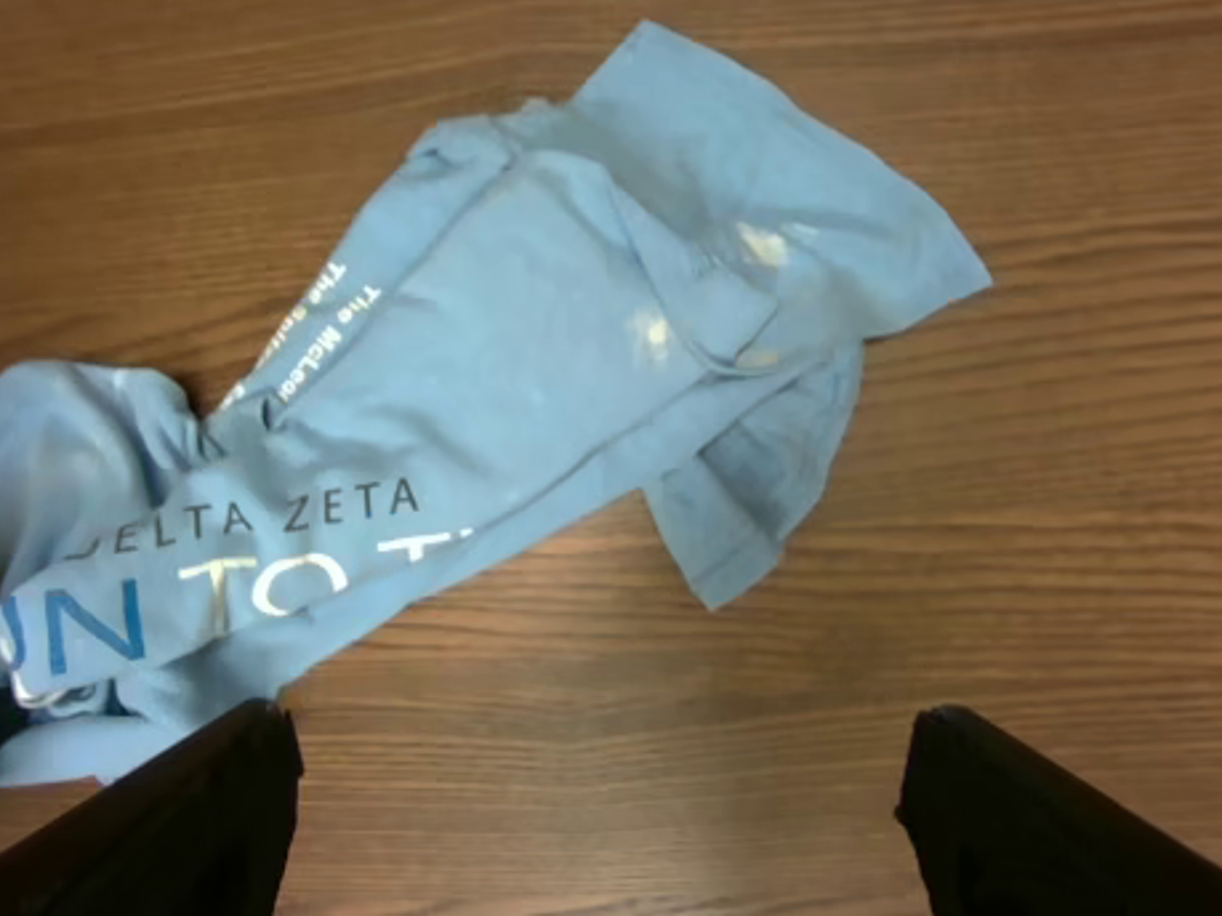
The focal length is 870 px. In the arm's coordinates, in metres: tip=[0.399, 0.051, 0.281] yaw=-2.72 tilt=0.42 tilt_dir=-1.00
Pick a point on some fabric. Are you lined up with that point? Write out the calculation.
Fabric: at (621, 267)
Spot straight below the gripper: (647, 507)
Gap right in the picture ≈ -0.010 m
Gap up in the picture ≈ 0.099 m
Picture right, in the arm's axes = (cos(yaw), sin(yaw)) = (cos(-2.72), sin(-2.72)) = (-0.912, -0.409)
Picture up, in the arm's axes = (-sin(yaw), cos(yaw)) = (0.409, -0.912)
Move = gap right × picture right + gap up × picture up = -0.010 × (-0.912, -0.409) + 0.099 × (0.409, -0.912) = (0.050, -0.086) m
Target = tip + move = (0.399, 0.051) + (0.050, -0.086) = (0.449, -0.035) m
Distance to move = √(0.050² + (-0.086)²) = 0.099 m
Lined up (within 0.02 m)? 0.099 ≥ 0.02, so no
